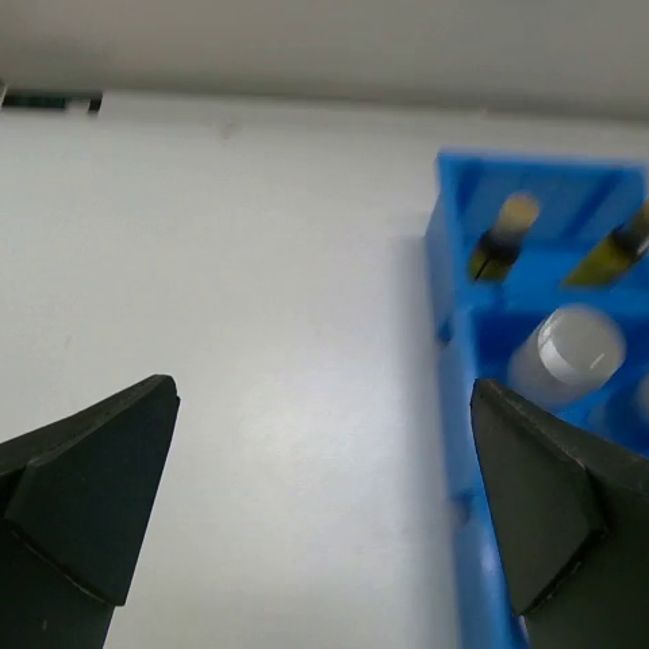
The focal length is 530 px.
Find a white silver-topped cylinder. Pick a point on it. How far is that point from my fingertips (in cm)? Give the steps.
Where the fingertips would meet: pixel (320, 389), depth ≈ 14.9 cm
White silver-topped cylinder: pixel (571, 354), depth ≈ 35.4 cm
Forward = object depth - fingertip depth = 35.4 - 14.9 = 20.5 cm
Right of the fingertips ≈ 16.0 cm
Down from the fingertips ≈ 0.0 cm
Total distance = √(forward² + right² + down²) = √(20.5² + 16.0² + 0.0²) = 26.0 cm
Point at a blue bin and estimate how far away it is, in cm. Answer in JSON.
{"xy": [483, 318], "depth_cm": 42.9}
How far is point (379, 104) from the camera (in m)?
0.658
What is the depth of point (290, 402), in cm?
48.0
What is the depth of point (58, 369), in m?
0.478
